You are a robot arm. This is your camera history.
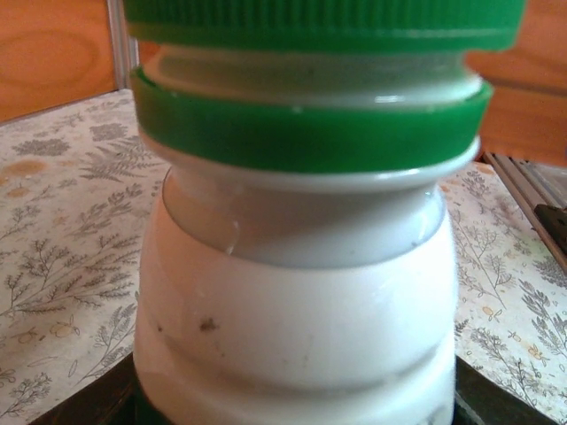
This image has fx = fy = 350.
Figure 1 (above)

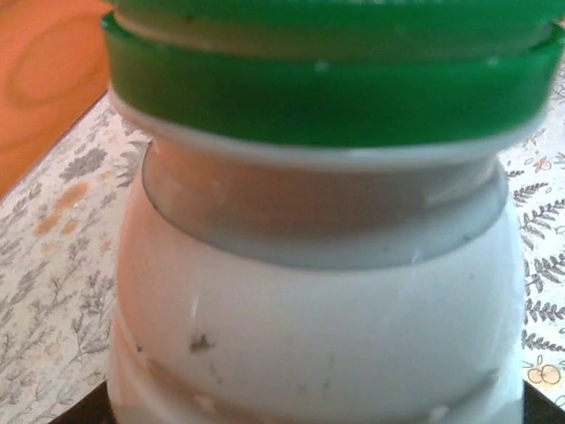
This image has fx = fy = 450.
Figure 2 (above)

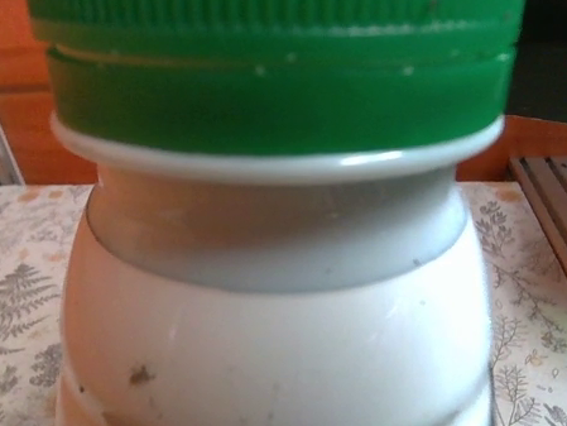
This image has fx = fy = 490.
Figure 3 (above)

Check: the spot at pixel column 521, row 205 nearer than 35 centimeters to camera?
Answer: No
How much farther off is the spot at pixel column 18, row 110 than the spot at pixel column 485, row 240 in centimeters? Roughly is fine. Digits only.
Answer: 22
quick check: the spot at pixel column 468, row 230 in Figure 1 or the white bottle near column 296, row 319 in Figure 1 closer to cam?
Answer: white bottle near column 296, row 319 in Figure 1
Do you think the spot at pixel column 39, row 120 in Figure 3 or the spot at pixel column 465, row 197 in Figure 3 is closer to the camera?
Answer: spot at pixel column 465, row 197 in Figure 3
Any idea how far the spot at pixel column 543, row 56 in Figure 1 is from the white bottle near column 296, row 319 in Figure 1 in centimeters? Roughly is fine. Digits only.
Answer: 70
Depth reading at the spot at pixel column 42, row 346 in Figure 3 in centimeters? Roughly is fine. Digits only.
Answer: 41
